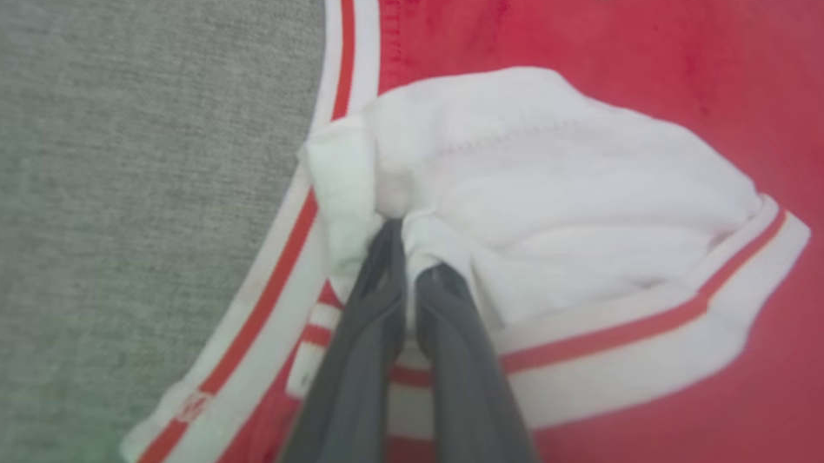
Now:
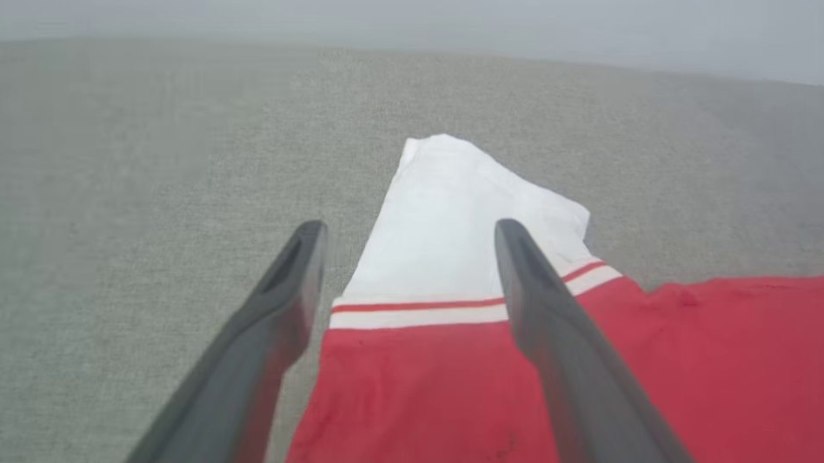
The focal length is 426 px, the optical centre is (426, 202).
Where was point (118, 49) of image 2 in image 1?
out of view
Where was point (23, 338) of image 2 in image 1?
out of view
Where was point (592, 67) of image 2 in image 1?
out of view
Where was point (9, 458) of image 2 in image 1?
out of view
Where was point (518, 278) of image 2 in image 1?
moved
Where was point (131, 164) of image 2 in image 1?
out of view
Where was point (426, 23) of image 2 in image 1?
out of view
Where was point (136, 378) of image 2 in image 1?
out of view
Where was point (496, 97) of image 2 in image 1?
out of view
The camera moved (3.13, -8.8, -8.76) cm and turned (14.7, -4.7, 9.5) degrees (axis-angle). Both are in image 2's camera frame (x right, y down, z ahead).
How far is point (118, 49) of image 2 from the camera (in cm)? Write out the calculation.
Match in image 1: out of view, so can't triangulate
Depth by eye: about 35.8 cm
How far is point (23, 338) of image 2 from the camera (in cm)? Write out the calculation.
Match in image 1: out of view, so can't triangulate
Depth by eye: about 20.1 cm
